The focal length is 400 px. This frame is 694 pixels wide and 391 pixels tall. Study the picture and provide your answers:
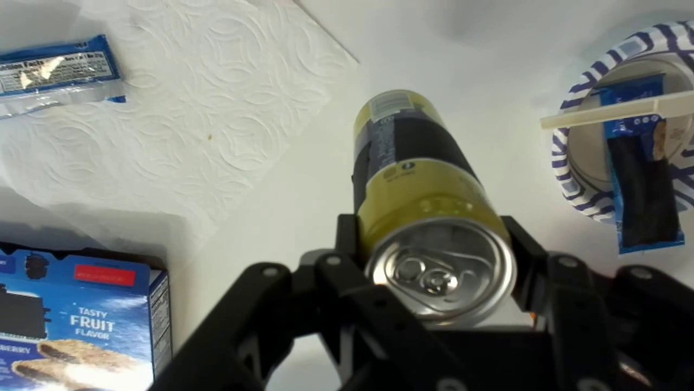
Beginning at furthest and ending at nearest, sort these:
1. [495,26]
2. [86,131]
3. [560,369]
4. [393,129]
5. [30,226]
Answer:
[30,226] > [86,131] > [495,26] > [393,129] > [560,369]

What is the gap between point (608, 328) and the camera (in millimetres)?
88

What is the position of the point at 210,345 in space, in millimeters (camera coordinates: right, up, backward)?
(-30, -32, -87)

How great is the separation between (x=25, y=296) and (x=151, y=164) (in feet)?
0.54

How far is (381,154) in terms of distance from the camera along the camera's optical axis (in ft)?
0.57

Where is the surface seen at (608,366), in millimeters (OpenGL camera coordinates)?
(48, -31, -74)

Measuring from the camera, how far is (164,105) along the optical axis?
1.059 feet

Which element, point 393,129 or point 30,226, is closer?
point 393,129

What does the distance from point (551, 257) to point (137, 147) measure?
32.8cm

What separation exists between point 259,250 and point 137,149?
0.14 m

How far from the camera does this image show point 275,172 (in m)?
0.34

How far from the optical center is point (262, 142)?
333mm

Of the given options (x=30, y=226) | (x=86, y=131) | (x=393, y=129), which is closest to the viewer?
(x=393, y=129)

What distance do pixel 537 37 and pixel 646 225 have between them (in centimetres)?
16.5

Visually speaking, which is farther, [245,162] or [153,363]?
[153,363]

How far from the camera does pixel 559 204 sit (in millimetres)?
352

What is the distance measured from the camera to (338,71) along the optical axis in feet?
1.02

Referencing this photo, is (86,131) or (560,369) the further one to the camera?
(86,131)

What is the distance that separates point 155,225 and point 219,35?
0.18 m

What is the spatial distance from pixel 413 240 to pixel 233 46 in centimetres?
23.9

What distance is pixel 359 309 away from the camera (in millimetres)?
92

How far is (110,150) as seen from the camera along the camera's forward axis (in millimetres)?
338

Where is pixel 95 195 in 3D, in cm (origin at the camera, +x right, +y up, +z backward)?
(-22.5, 0.1, -35.3)
